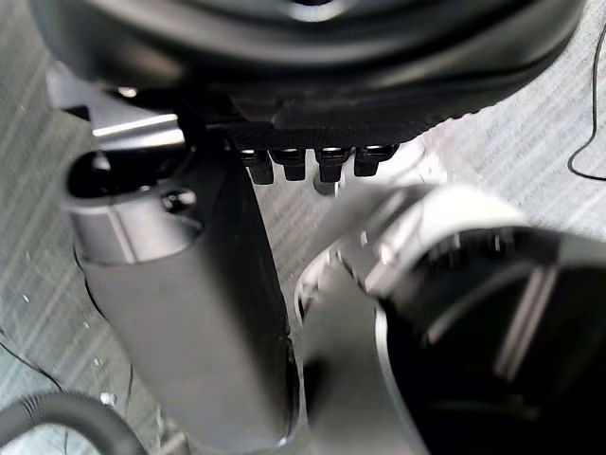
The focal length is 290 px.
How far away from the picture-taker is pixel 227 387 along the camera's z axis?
0.064 m

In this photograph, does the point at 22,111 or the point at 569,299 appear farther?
the point at 22,111

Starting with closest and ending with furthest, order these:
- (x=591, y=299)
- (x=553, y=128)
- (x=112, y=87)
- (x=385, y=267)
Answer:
(x=112, y=87)
(x=591, y=299)
(x=385, y=267)
(x=553, y=128)

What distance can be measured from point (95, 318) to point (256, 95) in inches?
36.89

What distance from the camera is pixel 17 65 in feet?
2.049

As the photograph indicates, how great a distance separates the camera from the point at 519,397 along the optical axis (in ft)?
0.316

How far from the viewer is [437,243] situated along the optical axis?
0.140 metres

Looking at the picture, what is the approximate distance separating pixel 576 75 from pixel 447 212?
63.0 centimetres

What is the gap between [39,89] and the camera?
632mm

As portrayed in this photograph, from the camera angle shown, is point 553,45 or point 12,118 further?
point 12,118

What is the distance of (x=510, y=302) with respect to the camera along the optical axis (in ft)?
0.358

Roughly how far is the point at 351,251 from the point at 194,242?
0.115 m

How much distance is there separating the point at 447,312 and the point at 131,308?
112 mm

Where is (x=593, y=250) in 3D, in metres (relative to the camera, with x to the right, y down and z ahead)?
(0.110, 0.007, 0.109)

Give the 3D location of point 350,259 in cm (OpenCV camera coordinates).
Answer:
(2.2, 1.4, 14.9)

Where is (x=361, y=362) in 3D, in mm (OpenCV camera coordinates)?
(17, 43, 95)

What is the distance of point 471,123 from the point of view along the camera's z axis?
557mm

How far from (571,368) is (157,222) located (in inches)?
5.04

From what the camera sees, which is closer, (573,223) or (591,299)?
(591,299)

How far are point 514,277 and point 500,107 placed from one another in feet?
1.895

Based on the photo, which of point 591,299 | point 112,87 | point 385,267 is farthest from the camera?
point 385,267

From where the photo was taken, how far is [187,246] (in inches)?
1.84

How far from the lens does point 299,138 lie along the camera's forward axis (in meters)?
0.079
